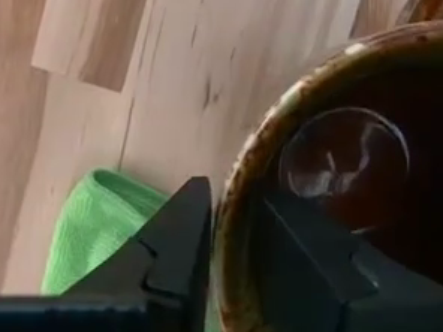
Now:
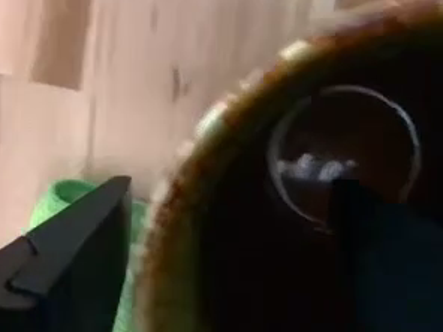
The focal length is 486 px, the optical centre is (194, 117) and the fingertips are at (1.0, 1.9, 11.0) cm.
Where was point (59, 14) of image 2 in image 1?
[111, 24]
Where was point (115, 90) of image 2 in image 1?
[153, 94]
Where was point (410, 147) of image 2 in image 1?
[407, 157]
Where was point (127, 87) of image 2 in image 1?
[164, 92]
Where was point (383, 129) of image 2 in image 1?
[380, 147]
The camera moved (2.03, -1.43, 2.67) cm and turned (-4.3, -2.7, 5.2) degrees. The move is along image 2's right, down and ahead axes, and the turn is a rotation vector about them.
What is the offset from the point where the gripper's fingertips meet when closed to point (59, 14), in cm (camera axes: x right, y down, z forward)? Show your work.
Match in image 1: (111, 24)
Lens distortion: small
With the camera's turn undone = (111, 24) rotated by (4.3, 2.7, -5.2) degrees = (123, -7)
Disparity in x = 123 - 59 = 64 px
Pixels from centre = 123 - 194 = -71 px
Depth = (focal length * move right - pixels from centre * move ahead) / disparity = (486 * 2.03 - (-71) * 2.67) / 64 = (986.58 - (-189.57)) / 64 = 1176.15 / 64 = 18.4 cm
Right of the camera = (x - centre x) * depth / focal length = (59 - 194) * 18.4 / 486 = -5.1 cm
Down from the camera = (y - centre y) * depth / focal length = (14 - 117) * 18.4 / 486 = -3.9 cm
From the fingertips = (right, down, depth) - fingertips = (-5.1, -3.9, 18.4) - (1.0, 1.9, 11.0) = (-6.1, -5.8, 7.4) cm
If I closed now, would that point be between the fingertips? no
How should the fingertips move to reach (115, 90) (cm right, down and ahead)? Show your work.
Match in image 1: (153, 94)
Lens distortion: small
With the camera's turn undone = (153, 94) rotated by (4.3, 2.7, -5.2) degrees = (172, 60)
Disparity in x = 172 - 115 = 57 px
Pixels from centre = 172 - 194 = -22 px
Depth = (focal length * move right - pixels from centre * move ahead) / disparity = (486 * 2.03 - (-22) * 2.67) / 57 = (986.58 - (-58.74)) / 57 = 1045.32 / 57 = 18.3 cm
Right of the camera = (x - centre x) * depth / focal length = (115 - 194) * 18.3 / 486 = -3.0 cm
Down from the camera = (y - centre y) * depth / focal length = (90 - 117) * 18.3 / 486 = -1.0 cm
From the fingertips = (right, down, depth) - fingertips = (-3.0, -1.0, 18.3) - (1.0, 1.9, 11.0) = (-4.0, -2.9, 7.3) cm
If I closed now, would that point be between the fingertips? no
